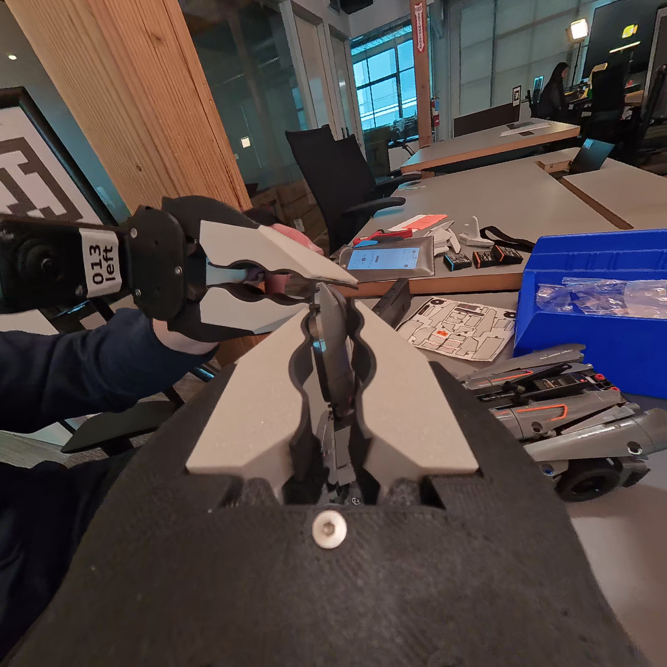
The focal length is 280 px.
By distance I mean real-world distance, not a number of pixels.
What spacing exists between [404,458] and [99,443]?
0.739 metres

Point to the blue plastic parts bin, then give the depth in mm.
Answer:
[593, 349], 283 mm

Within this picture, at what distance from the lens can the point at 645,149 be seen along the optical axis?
130.57 inches

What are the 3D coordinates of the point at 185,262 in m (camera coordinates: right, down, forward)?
(-0.094, -0.045, 0.181)

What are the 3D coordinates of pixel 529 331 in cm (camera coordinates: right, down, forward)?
(20.8, -0.2, 30.1)

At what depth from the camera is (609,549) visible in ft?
0.683

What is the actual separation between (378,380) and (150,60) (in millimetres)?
634

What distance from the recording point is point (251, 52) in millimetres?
3055

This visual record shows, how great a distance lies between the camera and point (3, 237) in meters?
0.121

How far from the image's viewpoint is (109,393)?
1.115 ft

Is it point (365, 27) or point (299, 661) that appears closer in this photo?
point (299, 661)

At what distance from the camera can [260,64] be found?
317.4cm

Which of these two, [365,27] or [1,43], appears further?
[365,27]

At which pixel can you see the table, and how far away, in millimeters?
[507,184], 988 millimeters

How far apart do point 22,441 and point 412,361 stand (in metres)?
2.319

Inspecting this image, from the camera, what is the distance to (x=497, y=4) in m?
4.801

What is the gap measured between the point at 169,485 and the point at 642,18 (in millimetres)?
7161

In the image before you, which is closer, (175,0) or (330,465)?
(330,465)

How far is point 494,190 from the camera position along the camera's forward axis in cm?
96.5
